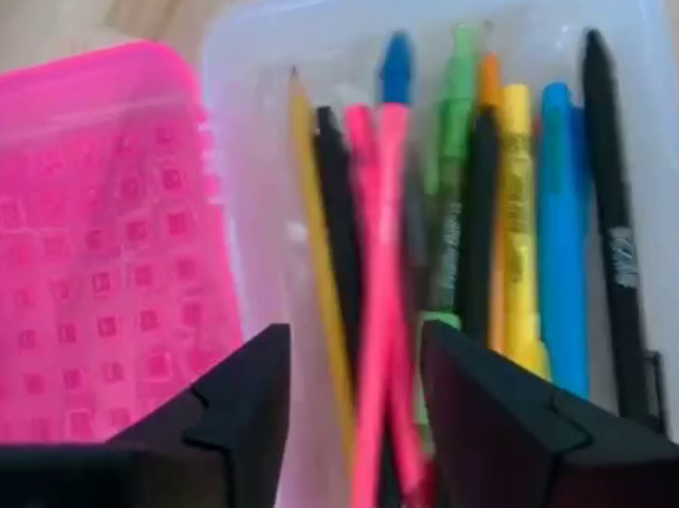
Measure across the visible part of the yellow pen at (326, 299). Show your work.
Physical span ~ 13.4 cm
Edges: (294, 70), (350, 468)
Span in the image = sqrt((350 - 294)**2 + (468 - 70)**2) = 402 px
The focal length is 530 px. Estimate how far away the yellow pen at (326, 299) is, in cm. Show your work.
Depth = focal length * physical span / span in the image = 530 * 13.4 / 402 = 17.7 cm
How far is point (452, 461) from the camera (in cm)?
8.8
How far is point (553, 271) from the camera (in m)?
0.163
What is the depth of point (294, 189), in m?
0.182
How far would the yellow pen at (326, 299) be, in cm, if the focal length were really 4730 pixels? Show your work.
Depth = focal length * physical span / span in the image = 4730 * 13.4 / 402 = 157.7 cm
